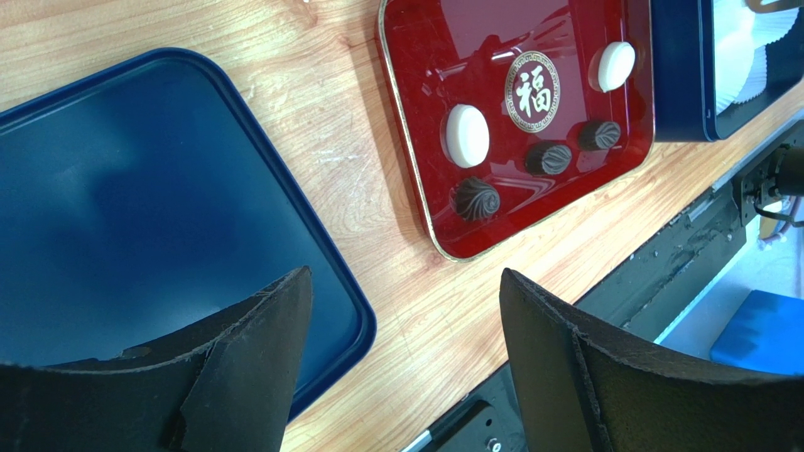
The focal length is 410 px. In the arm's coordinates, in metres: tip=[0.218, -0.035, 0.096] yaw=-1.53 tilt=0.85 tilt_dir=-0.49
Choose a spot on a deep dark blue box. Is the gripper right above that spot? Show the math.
Deep dark blue box: pixel (675, 85)
Going straight down, the gripper lands at: (327, 241)
Offset right in the picture ≈ 0.284 m
Offset up in the picture ≈ 0.106 m
Picture right, in the arm's axes = (cos(yaw), sin(yaw)) = (cos(-1.53), sin(-1.53)) = (0.041, -0.999)
Picture up, in the arm's axes = (-sin(yaw), cos(yaw)) = (0.999, 0.041)
Move = offset right × picture right + offset up × picture up = 0.284 × (0.041, -0.999) + 0.106 × (0.999, 0.041) = (0.118, -0.279) m
Goal = tip + move = (0.218, -0.035) + (0.118, -0.279) = (0.336, -0.314) m
Length of the move = √(0.118² + (-0.279)²) = 0.303 m
Lined up (within 0.02 m)? 0.303 ≥ 0.02, so no
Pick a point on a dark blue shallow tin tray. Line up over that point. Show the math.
Dark blue shallow tin tray: pixel (142, 208)
Going straight down, the gripper lands at: (327, 241)
Offset right in the picture ≈ -0.085 m
Offset up in the picture ≈ 0.022 m
Picture right, in the arm's axes = (cos(yaw), sin(yaw)) = (cos(-1.53), sin(-1.53)) = (0.041, -0.999)
Picture up, in the arm's axes = (-sin(yaw), cos(yaw)) = (0.999, 0.041)
Move = offset right × picture right + offset up × picture up = -0.085 × (0.041, -0.999) + 0.022 × (0.999, 0.041) = (0.018, 0.086) m
Goal = tip + move = (0.218, -0.035) + (0.018, 0.086) = (0.236, 0.051) m
Length of the move = √(0.018² + 0.086²) = 0.088 m
Lined up before moving (within 0.02 m)? 0.088 ≥ 0.02, so no
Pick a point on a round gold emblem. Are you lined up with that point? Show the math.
Round gold emblem: pixel (532, 91)
Going straight down, the gripper lands at: (327, 241)
Offset right in the picture ≈ 0.155 m
Offset up in the picture ≈ 0.093 m
Picture right, in the arm's axes = (cos(yaw), sin(yaw)) = (cos(-1.53), sin(-1.53)) = (0.041, -0.999)
Picture up, in the arm's axes = (-sin(yaw), cos(yaw)) = (0.999, 0.041)
Move = offset right × picture right + offset up × picture up = 0.155 × (0.041, -0.999) + 0.093 × (0.999, 0.041) = (0.099, -0.151) m
Goal = tip + move = (0.218, -0.035) + (0.099, -0.151) = (0.317, -0.186) m
Length of the move = √(0.099² + (-0.151)²) = 0.181 m
Lined up (within 0.02 m)? 0.181 ≥ 0.02, so no
